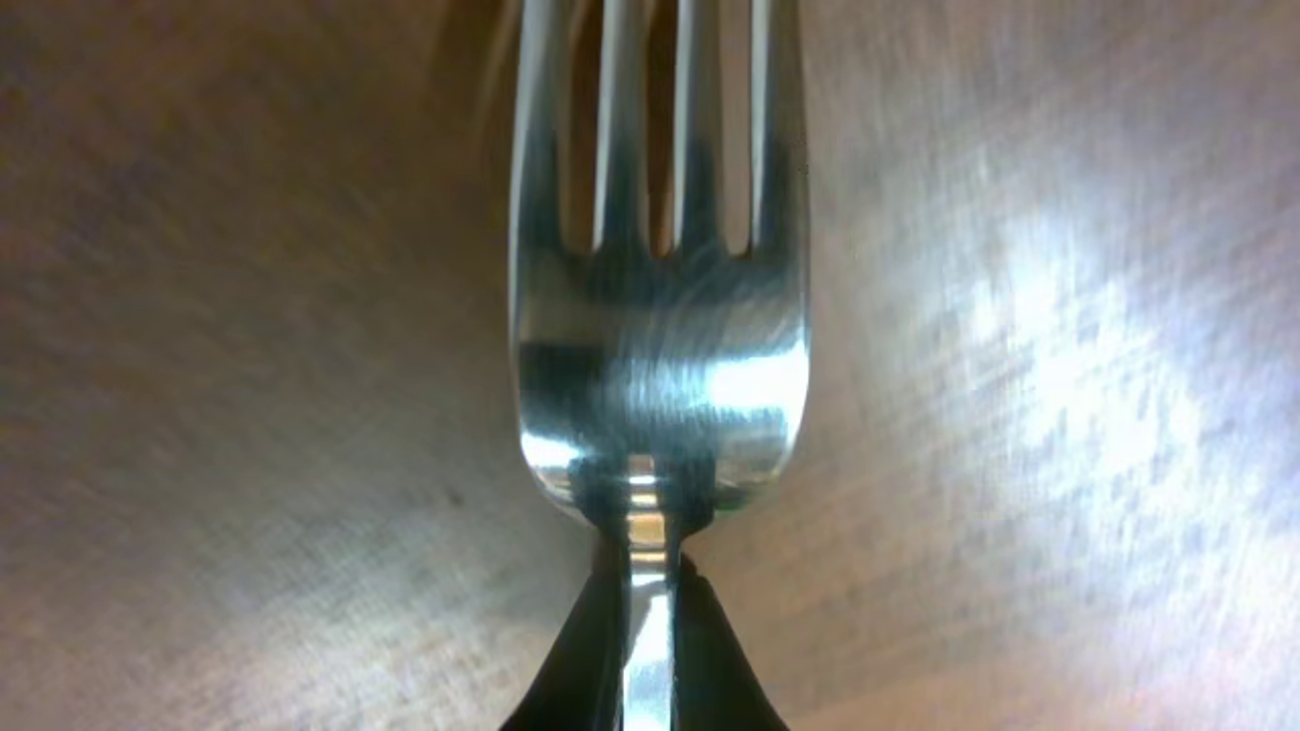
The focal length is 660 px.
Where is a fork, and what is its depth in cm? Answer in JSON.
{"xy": [657, 336], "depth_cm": 6.6}
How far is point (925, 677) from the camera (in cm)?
10.9
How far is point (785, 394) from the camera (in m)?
0.07
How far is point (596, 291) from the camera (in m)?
0.06
